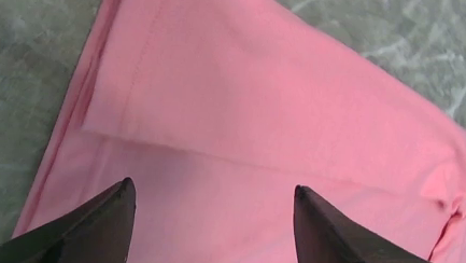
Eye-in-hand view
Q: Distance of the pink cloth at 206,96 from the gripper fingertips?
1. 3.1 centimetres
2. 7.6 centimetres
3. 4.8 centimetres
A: 2
